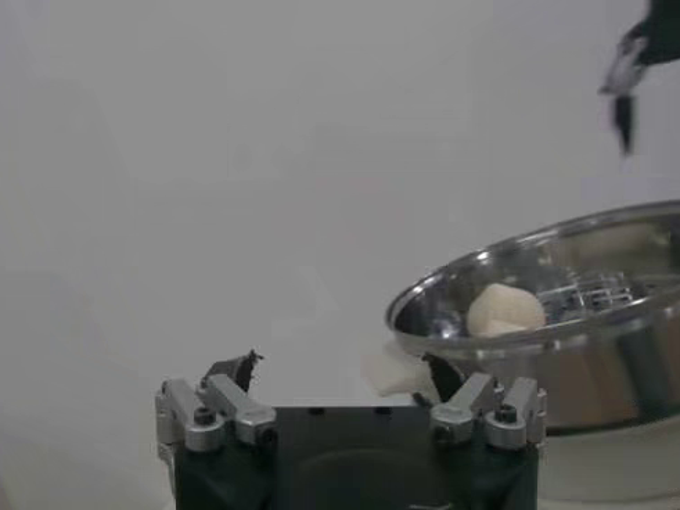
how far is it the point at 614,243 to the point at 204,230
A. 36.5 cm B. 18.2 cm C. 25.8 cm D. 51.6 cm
D. 51.6 cm
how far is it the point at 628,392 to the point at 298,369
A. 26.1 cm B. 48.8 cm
B. 48.8 cm
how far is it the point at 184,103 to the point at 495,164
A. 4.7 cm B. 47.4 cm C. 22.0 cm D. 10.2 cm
B. 47.4 cm
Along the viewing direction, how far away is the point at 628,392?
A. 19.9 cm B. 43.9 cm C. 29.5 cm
C. 29.5 cm
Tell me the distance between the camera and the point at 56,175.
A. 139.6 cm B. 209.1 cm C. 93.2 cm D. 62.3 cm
D. 62.3 cm
